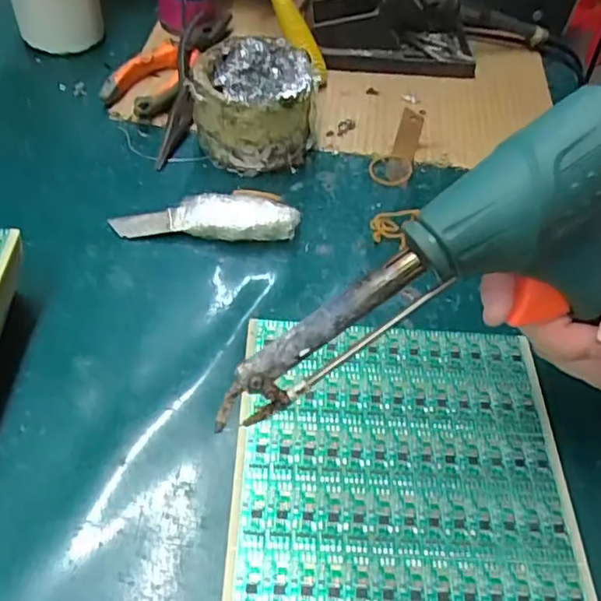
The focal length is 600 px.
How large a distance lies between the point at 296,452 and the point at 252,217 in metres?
0.15

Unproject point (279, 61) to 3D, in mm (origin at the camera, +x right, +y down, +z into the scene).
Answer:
(-16, -177, 442)

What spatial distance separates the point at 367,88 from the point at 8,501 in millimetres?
410

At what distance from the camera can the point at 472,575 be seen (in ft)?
0.88

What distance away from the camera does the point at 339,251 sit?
1.280ft

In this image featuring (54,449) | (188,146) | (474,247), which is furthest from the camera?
(188,146)

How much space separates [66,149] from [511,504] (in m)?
0.38

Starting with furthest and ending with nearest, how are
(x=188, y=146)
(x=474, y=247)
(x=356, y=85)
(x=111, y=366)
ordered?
(x=356, y=85) → (x=188, y=146) → (x=111, y=366) → (x=474, y=247)

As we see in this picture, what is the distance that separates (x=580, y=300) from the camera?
24.3 centimetres

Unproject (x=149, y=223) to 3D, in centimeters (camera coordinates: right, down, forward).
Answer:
(-9.8, -4.9, 38.5)

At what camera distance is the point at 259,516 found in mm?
279

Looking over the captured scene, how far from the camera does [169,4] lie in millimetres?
514

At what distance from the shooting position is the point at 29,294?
0.35 meters

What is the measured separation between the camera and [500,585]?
0.875 feet

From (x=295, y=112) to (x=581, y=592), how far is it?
1.055 feet

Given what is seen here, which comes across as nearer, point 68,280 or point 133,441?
point 133,441

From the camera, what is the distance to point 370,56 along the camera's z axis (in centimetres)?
51.4

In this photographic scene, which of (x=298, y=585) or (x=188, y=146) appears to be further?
(x=188, y=146)

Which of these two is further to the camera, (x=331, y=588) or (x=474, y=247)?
(x=331, y=588)

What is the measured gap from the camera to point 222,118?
1.318 feet

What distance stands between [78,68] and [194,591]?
1.374 feet

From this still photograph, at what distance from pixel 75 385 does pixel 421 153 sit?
0.989 feet

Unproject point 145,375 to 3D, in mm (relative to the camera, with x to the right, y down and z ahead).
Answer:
(-84, 41, 323)
